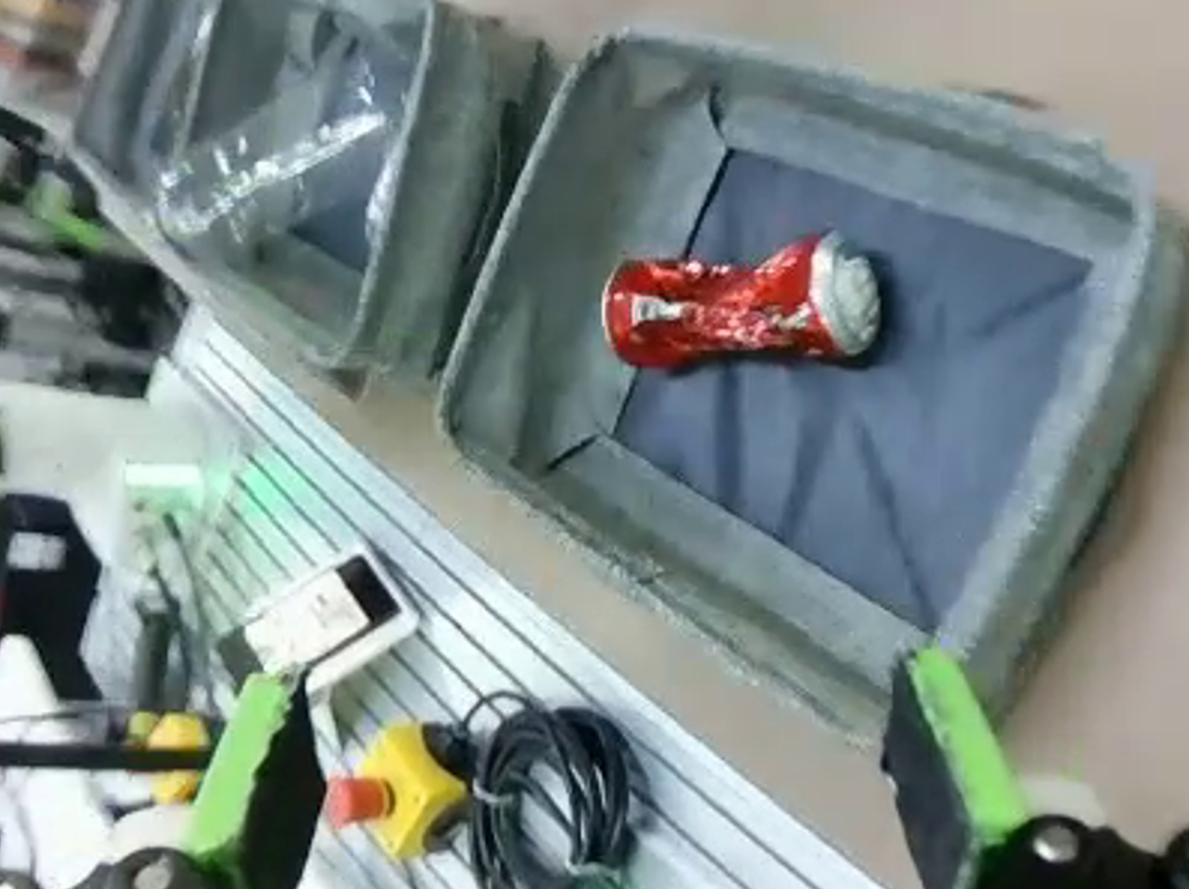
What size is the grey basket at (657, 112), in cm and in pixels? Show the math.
Real size ≈ 22.2 cm
Opposite edges: (691, 625), (917, 94)
Size in the image = √((917 − 691)² + (625 − 94)²) = 577 px
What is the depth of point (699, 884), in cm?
61.7
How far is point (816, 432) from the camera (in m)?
0.462
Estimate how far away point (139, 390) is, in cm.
257.8
